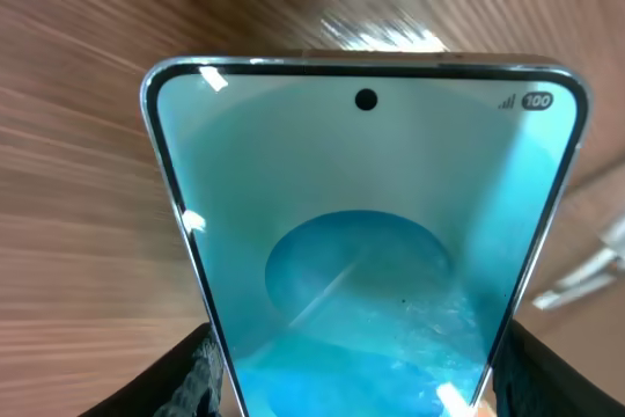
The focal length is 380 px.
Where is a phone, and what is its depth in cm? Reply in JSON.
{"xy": [366, 169], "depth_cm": 6.5}
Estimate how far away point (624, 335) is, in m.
0.671
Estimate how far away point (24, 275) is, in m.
0.103
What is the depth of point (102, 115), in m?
0.080
